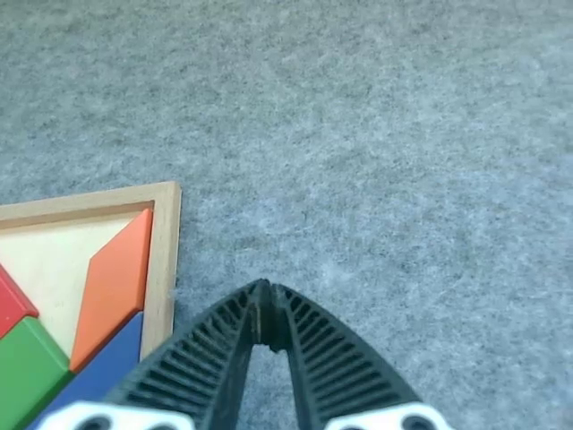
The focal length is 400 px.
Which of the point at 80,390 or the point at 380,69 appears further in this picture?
the point at 380,69

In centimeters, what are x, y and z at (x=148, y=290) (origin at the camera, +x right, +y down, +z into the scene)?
(-6.4, 3.2, 17.4)

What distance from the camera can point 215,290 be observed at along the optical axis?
7.01 inches

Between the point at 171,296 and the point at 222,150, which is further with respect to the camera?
the point at 222,150

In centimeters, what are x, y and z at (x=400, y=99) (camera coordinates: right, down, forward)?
(5.4, -6.1, 21.4)

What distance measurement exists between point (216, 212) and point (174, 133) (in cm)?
6.0

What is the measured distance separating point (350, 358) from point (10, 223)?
0.636ft

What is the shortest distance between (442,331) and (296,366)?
8.5cm

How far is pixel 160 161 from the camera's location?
21.7 centimetres

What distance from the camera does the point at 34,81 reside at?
26.4 cm

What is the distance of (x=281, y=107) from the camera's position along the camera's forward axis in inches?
8.78

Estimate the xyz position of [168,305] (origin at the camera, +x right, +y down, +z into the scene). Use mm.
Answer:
(-55, 38, 172)

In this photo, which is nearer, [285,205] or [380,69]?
[285,205]

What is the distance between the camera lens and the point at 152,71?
0.252 meters

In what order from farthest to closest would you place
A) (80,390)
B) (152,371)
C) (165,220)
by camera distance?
(165,220), (80,390), (152,371)

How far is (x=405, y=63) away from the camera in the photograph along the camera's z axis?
0.740ft

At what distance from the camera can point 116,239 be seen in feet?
0.613

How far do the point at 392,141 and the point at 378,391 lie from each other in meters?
0.142

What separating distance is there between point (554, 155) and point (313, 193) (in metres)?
0.112

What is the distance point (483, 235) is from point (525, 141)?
0.055 meters

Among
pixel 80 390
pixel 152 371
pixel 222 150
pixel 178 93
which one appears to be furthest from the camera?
pixel 178 93

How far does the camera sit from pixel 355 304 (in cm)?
16.7

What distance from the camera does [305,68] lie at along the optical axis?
0.768 ft
